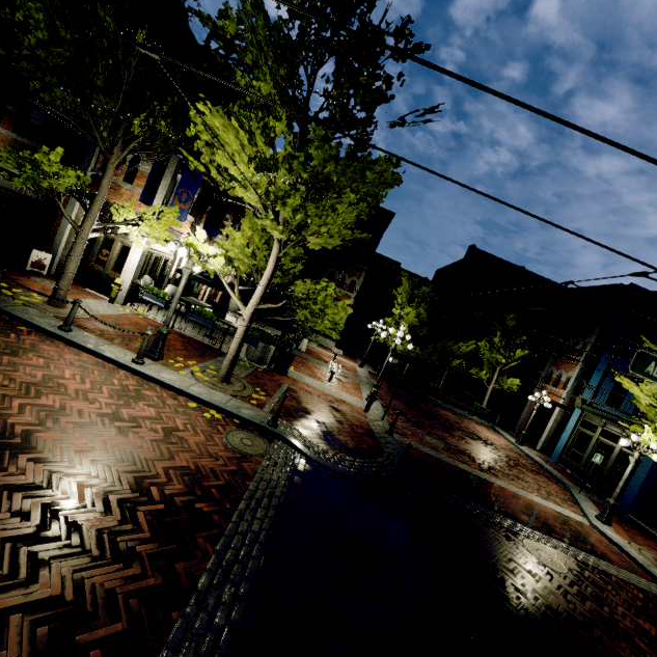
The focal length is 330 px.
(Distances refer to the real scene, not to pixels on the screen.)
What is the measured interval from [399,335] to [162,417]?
32.6 ft

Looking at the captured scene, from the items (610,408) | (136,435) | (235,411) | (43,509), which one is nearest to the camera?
(43,509)

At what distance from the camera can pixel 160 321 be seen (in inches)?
500

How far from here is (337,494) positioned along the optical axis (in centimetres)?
661

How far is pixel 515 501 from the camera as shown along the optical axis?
418 inches

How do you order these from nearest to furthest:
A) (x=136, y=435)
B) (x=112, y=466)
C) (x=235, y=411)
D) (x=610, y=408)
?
(x=112, y=466)
(x=136, y=435)
(x=235, y=411)
(x=610, y=408)

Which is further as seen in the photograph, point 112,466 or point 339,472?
point 339,472

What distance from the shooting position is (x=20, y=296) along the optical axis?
9.23 meters

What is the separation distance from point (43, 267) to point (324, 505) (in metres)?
13.4

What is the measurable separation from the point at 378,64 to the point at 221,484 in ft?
27.4

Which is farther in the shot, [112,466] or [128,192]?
[128,192]

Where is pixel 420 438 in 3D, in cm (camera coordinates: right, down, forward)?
(365, 436, 1311)

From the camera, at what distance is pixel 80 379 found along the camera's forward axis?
22.1 feet

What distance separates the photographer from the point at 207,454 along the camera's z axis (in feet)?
20.0

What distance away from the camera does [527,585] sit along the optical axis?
636 centimetres

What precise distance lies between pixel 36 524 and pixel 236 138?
22.5 ft

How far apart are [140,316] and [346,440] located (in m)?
8.76

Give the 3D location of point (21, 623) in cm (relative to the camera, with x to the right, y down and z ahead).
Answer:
(-253, 243, 274)

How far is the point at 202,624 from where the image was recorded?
3293 mm

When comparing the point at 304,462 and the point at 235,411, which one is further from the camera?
the point at 235,411

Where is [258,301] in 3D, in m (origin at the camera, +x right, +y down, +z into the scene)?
(-1.86, -0.71, 8.89)

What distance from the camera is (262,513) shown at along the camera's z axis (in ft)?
17.0

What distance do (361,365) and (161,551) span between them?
20034mm
